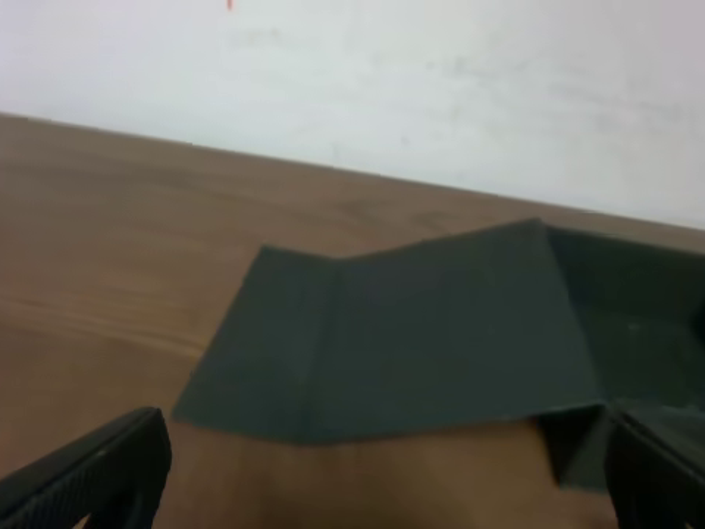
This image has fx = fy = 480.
**How far back is the point at (240,163) relative to the container near (645,346), as seen by the camera?
A. 208 millimetres
B. 354 millimetres**
A

**Depth estimate for the point at (572,447), please.
A. 282 millimetres
B. 139 millimetres**
A

**Estimate how far the container near (645,346) lies from the lid near (395,346) in the physical scene.
A. 111 millimetres
B. 237 millimetres**
B

**How much farther away does the point at (539,49) sit than the lid near (395,346)?
A. 44 millimetres
B. 366 millimetres
C. 89 millimetres
D. 181 millimetres**
D

